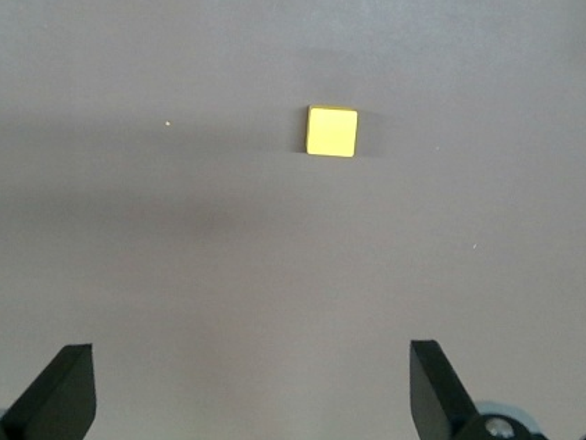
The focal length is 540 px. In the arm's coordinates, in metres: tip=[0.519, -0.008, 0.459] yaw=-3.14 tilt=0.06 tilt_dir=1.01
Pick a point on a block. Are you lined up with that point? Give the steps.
Block: pixel (329, 131)
Spot straight below the gripper: (287, 141)
Gap right in the picture ≈ 0.046 m
Gap up in the picture ≈ 0.018 m
Picture right, in the arm's axes = (cos(yaw), sin(yaw)) = (cos(-3.14), sin(-3.14)) = (-1.000, -0.002)
Picture up, in the arm's axes = (-sin(yaw), cos(yaw)) = (0.002, -1.000)
Move = gap right × picture right + gap up × picture up = 0.046 × (-1.000, -0.002) + 0.018 × (0.002, -1.000) = (-0.046, -0.018) m
Target = tip + move = (0.519, -0.008) + (-0.046, -0.018) = (0.473, -0.026) m
Distance to move = √((-0.046)² + (-0.018)²) = 0.049 m
Lined up (within 0.02 m)? 0.049 ≥ 0.02, so no
